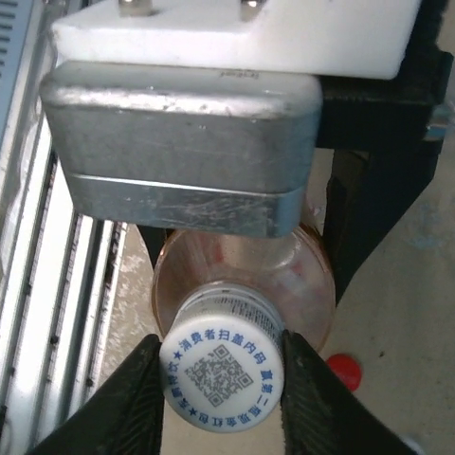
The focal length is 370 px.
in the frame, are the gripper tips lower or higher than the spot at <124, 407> higher
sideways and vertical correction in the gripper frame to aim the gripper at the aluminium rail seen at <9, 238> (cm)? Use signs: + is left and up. (+18, -8)
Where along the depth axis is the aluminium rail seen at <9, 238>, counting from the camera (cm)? 31
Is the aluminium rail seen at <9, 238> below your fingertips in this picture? no
